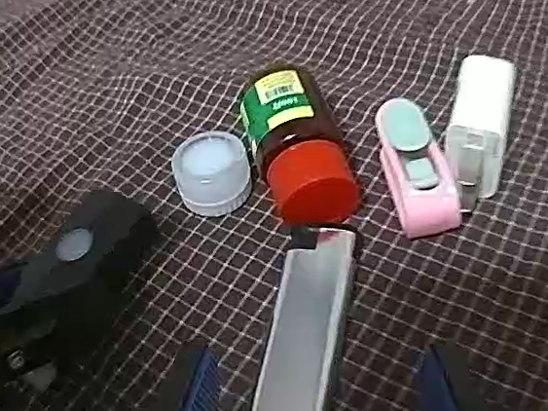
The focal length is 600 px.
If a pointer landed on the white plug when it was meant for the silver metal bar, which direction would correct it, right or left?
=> left
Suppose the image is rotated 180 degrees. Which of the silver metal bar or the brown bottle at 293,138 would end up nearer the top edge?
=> the silver metal bar
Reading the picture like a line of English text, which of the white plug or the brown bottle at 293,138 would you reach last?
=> the white plug
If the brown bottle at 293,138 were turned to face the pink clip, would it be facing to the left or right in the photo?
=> right
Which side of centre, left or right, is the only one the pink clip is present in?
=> right
